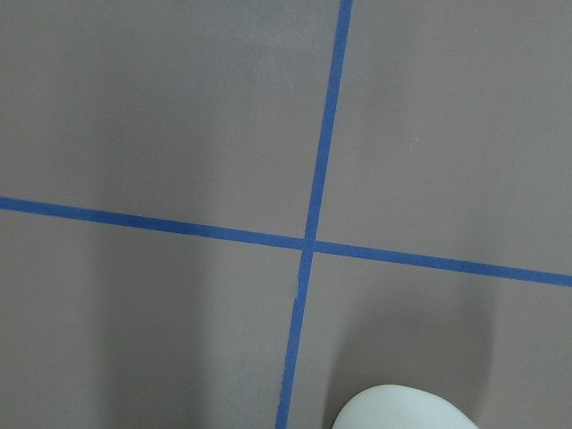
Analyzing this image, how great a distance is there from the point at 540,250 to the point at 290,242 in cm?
22.4

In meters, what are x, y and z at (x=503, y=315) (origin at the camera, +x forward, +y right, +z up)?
(0.370, 0.194, -0.092)

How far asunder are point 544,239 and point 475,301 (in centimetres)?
8.3

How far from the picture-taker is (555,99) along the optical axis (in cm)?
36.0

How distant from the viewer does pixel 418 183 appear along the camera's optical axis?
357mm

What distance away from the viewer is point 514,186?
362 mm

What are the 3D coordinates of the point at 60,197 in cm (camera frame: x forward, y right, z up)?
(34.0, -18.7, 1.2)

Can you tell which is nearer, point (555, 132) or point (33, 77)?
point (33, 77)

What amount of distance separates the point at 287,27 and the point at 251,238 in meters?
0.18

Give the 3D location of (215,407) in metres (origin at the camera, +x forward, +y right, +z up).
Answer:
(0.360, -0.062, -0.170)

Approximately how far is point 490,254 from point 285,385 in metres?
0.21

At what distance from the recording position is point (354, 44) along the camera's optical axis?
0.35 metres

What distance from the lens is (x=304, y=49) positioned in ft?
1.13

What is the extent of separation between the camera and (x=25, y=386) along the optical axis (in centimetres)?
34.9

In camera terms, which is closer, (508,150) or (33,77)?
(33,77)

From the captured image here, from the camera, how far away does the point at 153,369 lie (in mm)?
354

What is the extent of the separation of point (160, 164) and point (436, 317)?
27.3 cm

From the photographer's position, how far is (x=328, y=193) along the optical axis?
353mm

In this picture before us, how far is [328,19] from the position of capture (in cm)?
34.3

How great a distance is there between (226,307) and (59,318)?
14.0 cm
